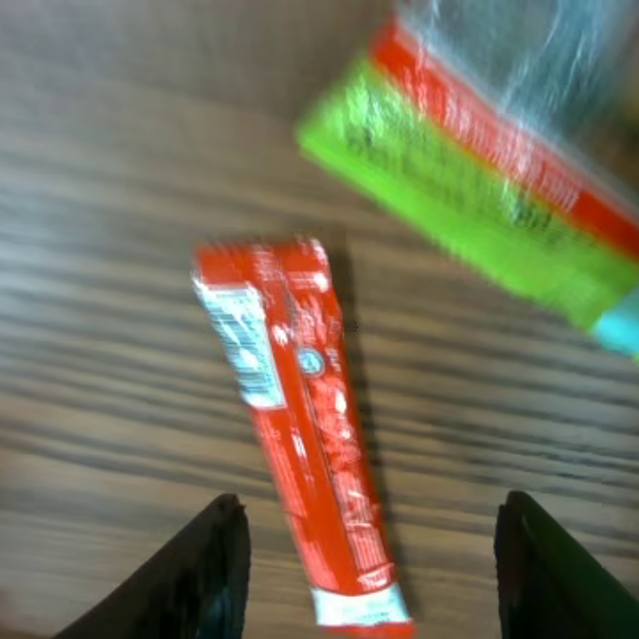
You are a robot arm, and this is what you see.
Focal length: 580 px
* **fingertip aim correction toward the white barcode label at x=235, y=307:** left 3 cm; up 1 cm
* **fingertip aim correction toward the green packet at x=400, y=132:** right 1 cm; up 5 cm
